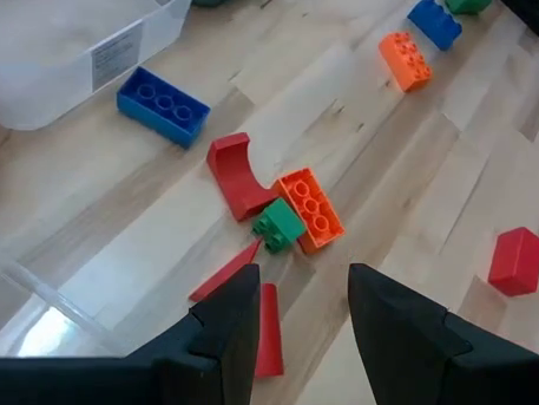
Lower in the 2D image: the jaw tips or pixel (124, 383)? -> pixel (124, 383)
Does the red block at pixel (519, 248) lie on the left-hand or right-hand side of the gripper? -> right
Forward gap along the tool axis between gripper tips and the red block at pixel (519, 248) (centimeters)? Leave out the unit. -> 23.9
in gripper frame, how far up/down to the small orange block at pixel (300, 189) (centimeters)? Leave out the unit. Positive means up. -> -3.3
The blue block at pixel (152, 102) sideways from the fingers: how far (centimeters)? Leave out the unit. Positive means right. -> -10.2
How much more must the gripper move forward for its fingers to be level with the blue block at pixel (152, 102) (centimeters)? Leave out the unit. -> 21.7
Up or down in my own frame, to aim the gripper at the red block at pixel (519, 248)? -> down
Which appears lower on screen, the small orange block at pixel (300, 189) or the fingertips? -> the fingertips
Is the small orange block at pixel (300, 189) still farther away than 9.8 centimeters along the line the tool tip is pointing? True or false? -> true
